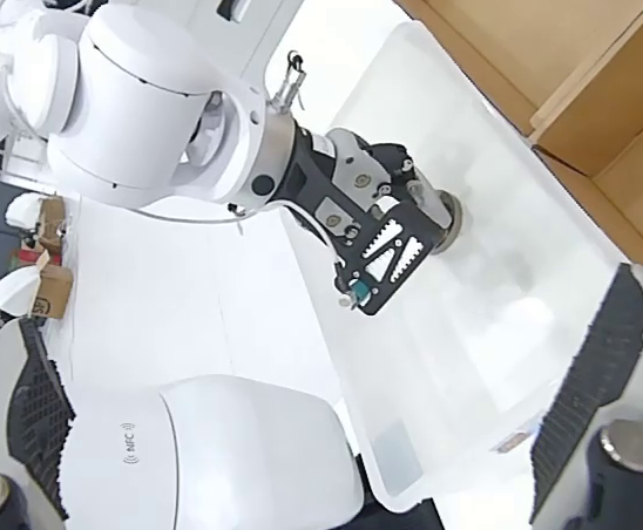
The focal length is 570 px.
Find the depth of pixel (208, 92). 32.8 cm
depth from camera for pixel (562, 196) 28.9 cm
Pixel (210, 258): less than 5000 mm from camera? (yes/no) Yes
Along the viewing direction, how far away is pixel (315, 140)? 38.7 cm
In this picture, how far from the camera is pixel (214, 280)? 264.9 cm
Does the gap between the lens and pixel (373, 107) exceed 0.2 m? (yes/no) Yes
